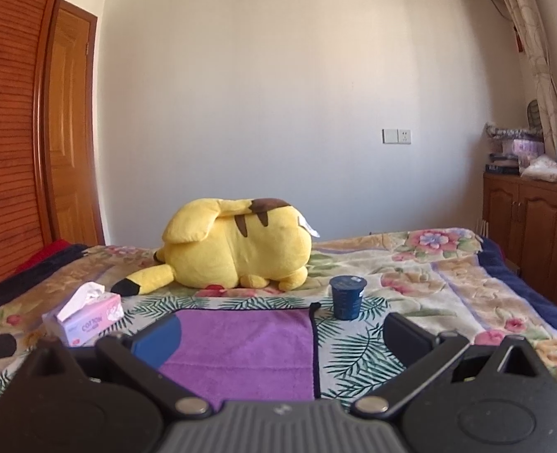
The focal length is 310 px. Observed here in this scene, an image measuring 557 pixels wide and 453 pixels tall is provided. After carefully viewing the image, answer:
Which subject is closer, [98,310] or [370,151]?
[98,310]

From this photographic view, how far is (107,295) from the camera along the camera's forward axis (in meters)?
0.534

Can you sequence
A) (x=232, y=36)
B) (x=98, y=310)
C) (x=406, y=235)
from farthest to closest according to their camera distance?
(x=232, y=36) > (x=406, y=235) > (x=98, y=310)

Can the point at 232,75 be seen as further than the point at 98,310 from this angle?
Yes

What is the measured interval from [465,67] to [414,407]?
2071mm

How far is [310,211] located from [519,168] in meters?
1.225

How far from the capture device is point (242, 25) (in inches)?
61.55

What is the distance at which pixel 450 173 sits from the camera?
5.260 ft

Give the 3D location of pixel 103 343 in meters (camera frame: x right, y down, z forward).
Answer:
(-0.053, 0.034, 0.076)

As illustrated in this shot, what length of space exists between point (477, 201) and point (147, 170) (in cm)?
208.2

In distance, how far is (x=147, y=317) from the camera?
1.830 ft

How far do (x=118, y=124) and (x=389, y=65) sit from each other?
1746 mm

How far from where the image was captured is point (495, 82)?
143.0cm

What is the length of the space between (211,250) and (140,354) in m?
0.655

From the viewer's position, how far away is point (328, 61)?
5.129 feet

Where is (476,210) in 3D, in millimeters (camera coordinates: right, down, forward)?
(1228, -114, 1622)

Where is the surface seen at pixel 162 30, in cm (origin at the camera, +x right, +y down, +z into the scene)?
(-75.9, -129.4, 161.0)

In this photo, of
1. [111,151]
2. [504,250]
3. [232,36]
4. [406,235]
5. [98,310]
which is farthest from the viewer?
[111,151]

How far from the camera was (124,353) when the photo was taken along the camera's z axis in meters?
0.073

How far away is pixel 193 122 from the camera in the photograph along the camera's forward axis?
172.1 cm

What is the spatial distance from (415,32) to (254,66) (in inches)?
39.74

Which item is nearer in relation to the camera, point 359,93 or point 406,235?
point 406,235

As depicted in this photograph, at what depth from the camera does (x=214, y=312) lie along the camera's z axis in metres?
0.574
